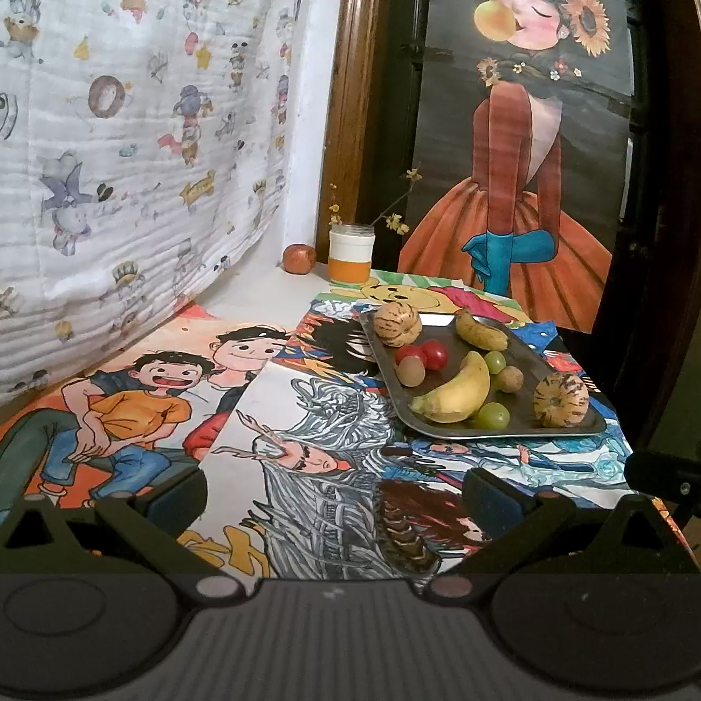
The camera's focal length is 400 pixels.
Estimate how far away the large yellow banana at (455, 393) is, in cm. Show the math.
Physical span ≈ 3.5 cm
Endpoints: (445, 382), (473, 414)
Apparent span = √((473 - 445)² + (414 - 382)²) = 43 px
Distance = focal length × physical span / apparent span = 400 × 3.5 / 43 = 32.6 cm
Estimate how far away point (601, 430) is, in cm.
29.3
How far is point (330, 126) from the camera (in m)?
0.699
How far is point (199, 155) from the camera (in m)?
0.358
